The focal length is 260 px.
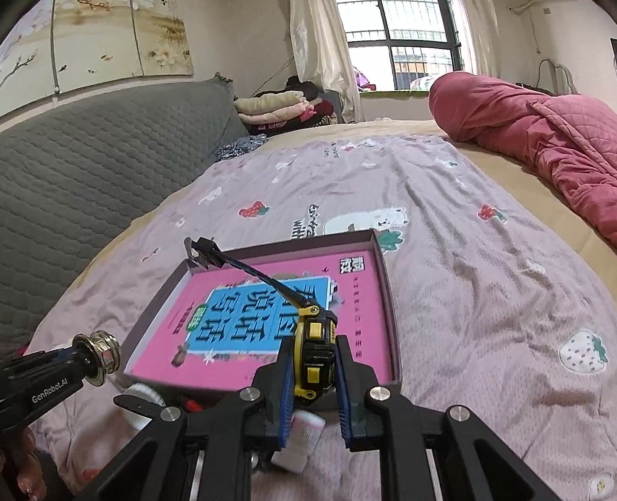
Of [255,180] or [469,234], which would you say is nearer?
[469,234]

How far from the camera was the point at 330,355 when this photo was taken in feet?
0.32

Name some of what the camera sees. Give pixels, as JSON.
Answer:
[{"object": "grey padded headboard", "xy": [84, 170]}, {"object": "rolled pink quilt", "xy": [553, 149]}]

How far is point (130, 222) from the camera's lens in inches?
30.54

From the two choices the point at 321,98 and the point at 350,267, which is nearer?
the point at 350,267

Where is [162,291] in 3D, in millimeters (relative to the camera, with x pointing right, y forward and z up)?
(-215, 339, -56)

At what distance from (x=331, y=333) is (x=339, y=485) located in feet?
0.42

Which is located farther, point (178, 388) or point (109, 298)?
point (109, 298)

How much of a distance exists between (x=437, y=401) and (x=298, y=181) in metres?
0.59

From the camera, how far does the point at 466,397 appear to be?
0.15 meters

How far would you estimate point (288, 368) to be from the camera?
8.7 cm

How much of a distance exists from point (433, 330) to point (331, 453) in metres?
0.15

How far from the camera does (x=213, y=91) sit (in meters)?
1.44

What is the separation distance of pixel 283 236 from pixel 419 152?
0.55 metres

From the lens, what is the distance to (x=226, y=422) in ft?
0.19

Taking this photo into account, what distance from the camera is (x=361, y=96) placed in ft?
8.01

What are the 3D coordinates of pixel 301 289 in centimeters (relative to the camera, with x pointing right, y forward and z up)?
(-0.8, 31.2, -4.6)

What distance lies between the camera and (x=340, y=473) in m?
0.14
